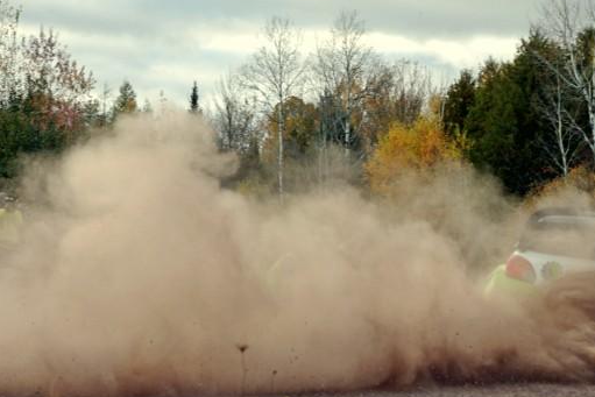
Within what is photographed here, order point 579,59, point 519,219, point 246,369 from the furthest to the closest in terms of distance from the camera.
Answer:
point 579,59 > point 519,219 > point 246,369

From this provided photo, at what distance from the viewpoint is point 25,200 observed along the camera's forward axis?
48.8ft

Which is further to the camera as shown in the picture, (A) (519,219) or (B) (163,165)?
(A) (519,219)

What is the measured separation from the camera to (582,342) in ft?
44.6

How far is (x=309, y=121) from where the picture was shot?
252ft

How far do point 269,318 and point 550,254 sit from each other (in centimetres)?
356

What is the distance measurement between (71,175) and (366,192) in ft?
14.9

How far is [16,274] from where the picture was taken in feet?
45.2

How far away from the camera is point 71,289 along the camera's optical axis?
13.1 m

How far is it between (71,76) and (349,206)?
182 ft

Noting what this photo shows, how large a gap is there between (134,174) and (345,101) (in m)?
66.9

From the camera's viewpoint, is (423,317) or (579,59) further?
(579,59)

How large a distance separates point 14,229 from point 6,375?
11.5ft

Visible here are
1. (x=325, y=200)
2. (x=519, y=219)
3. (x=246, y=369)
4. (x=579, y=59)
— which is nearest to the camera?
(x=246, y=369)

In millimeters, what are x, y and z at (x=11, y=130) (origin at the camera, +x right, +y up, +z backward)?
(-8679, 2047, -36895)

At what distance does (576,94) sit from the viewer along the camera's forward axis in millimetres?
65615

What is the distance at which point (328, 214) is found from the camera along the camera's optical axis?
49.1 ft

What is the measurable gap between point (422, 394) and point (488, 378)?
3.66 ft

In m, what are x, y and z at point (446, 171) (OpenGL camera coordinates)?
(7.57, 1.36, -61.35)

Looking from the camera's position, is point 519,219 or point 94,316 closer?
point 94,316

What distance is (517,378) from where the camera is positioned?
13516 millimetres

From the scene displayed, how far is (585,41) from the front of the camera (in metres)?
66.3

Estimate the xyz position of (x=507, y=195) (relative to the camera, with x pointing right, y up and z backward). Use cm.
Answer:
(1135, 19, -6532)
